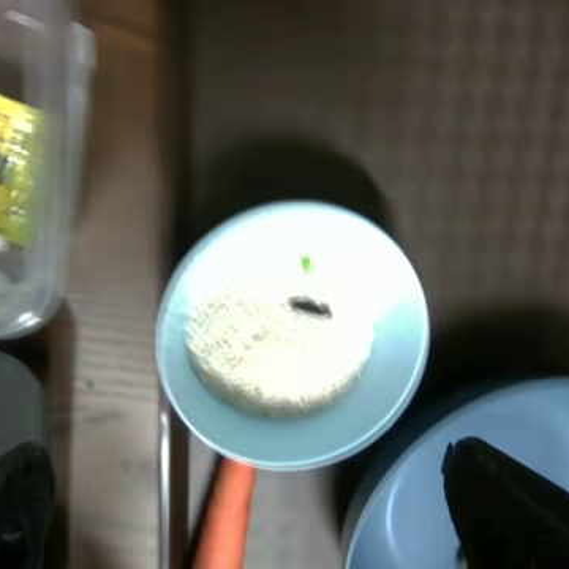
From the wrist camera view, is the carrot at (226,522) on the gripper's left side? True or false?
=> true
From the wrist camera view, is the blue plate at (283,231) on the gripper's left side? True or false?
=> false
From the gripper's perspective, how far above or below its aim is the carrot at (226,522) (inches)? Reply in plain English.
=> 6.3 inches down in the wrist view.
